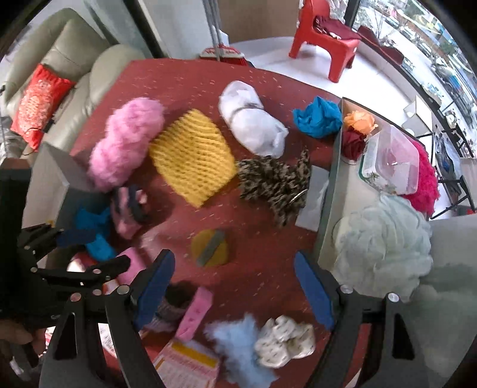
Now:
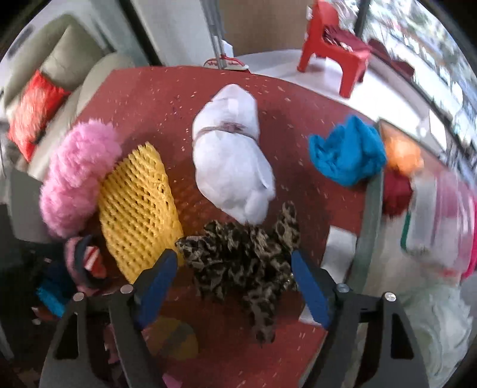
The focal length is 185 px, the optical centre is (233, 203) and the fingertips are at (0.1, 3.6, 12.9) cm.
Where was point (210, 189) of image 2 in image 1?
[252, 139]
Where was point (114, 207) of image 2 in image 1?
[168, 154]
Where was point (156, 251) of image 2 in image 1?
[213, 175]
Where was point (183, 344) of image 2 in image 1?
[217, 250]
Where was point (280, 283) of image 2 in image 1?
[291, 196]
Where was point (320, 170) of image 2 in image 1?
[300, 128]
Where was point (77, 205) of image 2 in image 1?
[131, 157]
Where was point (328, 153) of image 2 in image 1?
[305, 118]
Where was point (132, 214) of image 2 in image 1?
[186, 156]
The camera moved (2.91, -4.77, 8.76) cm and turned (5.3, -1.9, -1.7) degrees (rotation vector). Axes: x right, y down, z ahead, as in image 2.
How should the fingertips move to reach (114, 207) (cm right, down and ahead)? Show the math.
In image 1: (168, 154)
Lens distortion: too large to triangulate
Depth by eye ≈ 14.7 cm
Right of the camera ≈ -11.2 cm
Down from the camera ≈ 0.3 cm
Offset = (right, down, depth) − fingertips = (-11.2, 0.3, 14.7) − (0.1, 3.6, 12.9) = (-11.3, -3.3, 1.8) cm
Between the fingers? no
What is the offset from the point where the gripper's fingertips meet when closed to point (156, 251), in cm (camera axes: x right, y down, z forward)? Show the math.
In image 1: (213, 175)
Lens distortion: too large to triangulate
Depth by eye ≈ 13.2 cm
Right of the camera ≈ -6.0 cm
Down from the camera ≈ 3.8 cm
Offset = (right, down, depth) − fingertips = (-6.0, 3.8, 13.2) − (0.1, 3.6, 12.9) = (-6.1, 0.2, 0.3) cm
Between the fingers? no
